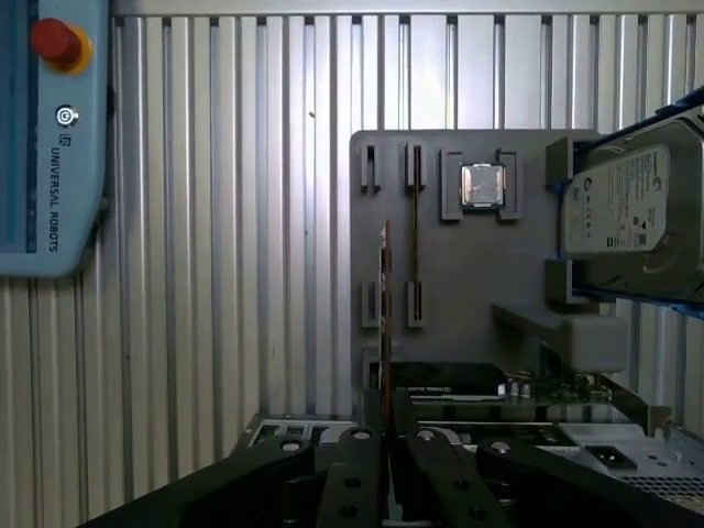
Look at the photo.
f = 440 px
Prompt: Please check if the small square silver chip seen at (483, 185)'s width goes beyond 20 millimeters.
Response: yes

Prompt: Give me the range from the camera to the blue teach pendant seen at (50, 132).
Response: around 324 millimeters

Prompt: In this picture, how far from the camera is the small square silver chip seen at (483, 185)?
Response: around 341 millimeters

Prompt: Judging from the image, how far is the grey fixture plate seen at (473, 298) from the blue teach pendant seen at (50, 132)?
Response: around 353 millimeters

